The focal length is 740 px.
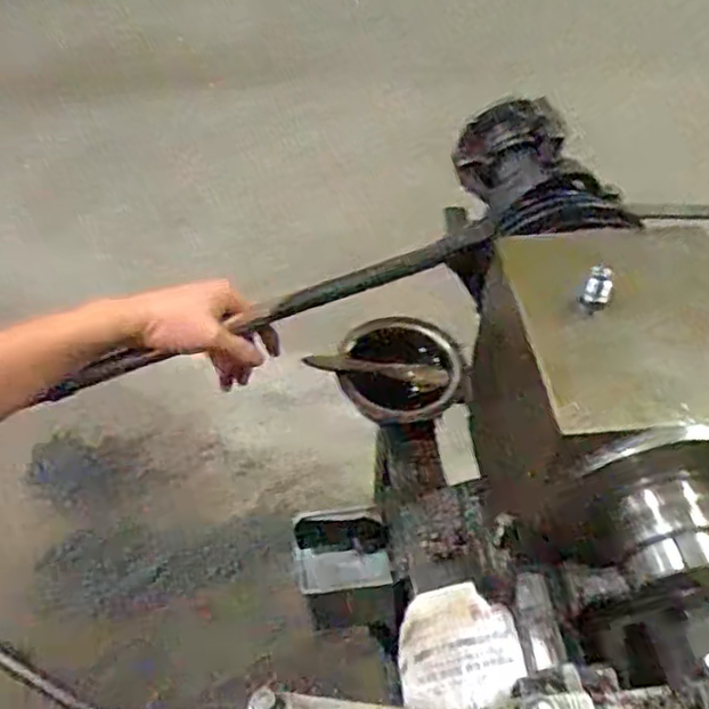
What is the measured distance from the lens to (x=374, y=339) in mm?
798

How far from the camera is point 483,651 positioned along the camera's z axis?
2.022 ft

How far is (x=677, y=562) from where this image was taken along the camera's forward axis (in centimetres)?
43.0

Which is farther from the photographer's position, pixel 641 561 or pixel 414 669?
pixel 414 669

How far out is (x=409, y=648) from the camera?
2.156 ft

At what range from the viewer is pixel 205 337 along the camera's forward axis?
57.2 cm

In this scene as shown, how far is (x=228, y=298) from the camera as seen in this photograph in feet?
1.902

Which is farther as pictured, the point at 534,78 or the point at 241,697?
the point at 241,697

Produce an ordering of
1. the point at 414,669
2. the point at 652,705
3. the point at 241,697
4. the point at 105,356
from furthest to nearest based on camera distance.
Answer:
the point at 241,697 > the point at 414,669 > the point at 105,356 > the point at 652,705

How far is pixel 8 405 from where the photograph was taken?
0.547 metres

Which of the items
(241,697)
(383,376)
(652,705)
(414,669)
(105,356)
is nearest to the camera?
(652,705)

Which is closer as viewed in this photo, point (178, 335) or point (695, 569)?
point (695, 569)

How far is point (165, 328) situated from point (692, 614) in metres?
0.439

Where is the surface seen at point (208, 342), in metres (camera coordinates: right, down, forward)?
(-0.114, -0.009, 0.578)

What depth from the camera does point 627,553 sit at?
17.66 inches

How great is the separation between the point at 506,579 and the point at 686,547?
0.171 m

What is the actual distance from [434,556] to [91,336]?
387 mm

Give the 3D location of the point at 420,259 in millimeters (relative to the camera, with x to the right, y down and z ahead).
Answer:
(55, -80, 620)

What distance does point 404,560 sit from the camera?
2.393 ft

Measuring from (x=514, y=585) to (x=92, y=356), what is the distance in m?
0.363

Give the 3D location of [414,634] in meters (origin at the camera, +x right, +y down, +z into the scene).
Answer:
(0.053, 0.249, 0.660)

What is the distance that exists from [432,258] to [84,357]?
293 mm

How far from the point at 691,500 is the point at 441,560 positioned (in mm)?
314
